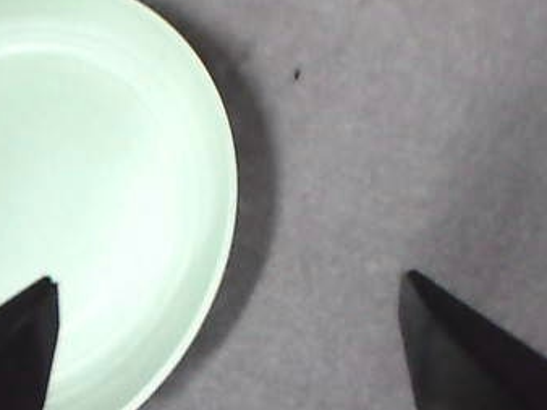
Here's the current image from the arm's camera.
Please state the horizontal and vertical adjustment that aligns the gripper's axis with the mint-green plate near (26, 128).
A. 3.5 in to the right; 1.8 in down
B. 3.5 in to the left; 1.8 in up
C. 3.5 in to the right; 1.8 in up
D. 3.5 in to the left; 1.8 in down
D
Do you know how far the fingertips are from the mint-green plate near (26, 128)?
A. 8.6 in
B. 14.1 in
A
